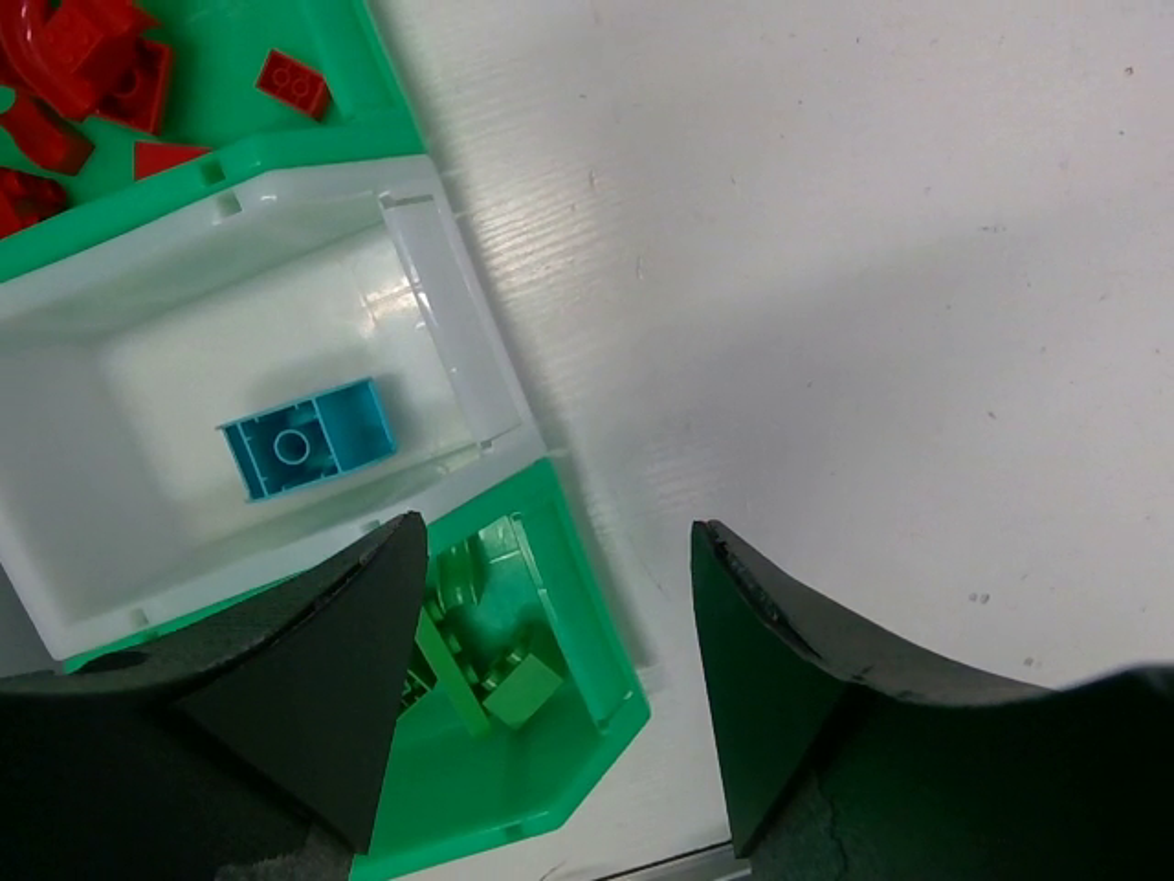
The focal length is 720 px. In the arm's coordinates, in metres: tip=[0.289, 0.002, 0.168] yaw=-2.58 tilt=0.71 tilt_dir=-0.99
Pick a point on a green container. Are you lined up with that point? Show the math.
Green container: pixel (349, 74)
Where the gripper would land if lowered straight down: (582, 424)
Offset right in the picture ~ -0.078 m
Offset up in the picture ~ 0.126 m
Picture right, in the arm's axes = (cos(yaw), sin(yaw)) = (cos(-2.58), sin(-2.58)) = (-0.846, -0.533)
Picture up, in the arm's axes = (-sin(yaw), cos(yaw)) = (0.533, -0.846)
Move = offset right * picture right + offset up * picture up = -0.078 * (-0.846, -0.533) + 0.126 * (0.533, -0.846) = (0.133, -0.065) m
New position = tip + move = (0.289, 0.002) + (0.133, -0.065) = (0.422, -0.063) m
Distance to move = sqrt(0.133**2 + (-0.065)**2) = 0.148 m
Lined up (within 0.02 m)? 0.148 >= 0.02, so no
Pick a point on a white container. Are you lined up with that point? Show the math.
White container: pixel (441, 312)
Where the gripper would land if lowered straight down: (582, 424)
Offset right in the picture ~ -0.049 m
Offset up in the picture ~ 0.045 m
Picture right, in the arm's axes = (cos(yaw), sin(yaw)) = (cos(-2.58), sin(-2.58)) = (-0.846, -0.533)
Picture up, in the arm's axes = (-sin(yaw), cos(yaw)) = (0.533, -0.846)
Move = offset right * picture right + offset up * picture up = -0.049 * (-0.846, -0.533) + 0.045 * (0.533, -0.846) = (0.065, -0.012) m
New position = tip + move = (0.289, 0.002) + (0.065, -0.012) = (0.354, -0.010) m
Distance to move = sqrt(0.065**2 + (-0.012)**2) = 0.066 m
Lined up (within 0.02 m)? 0.066 >= 0.02, so no
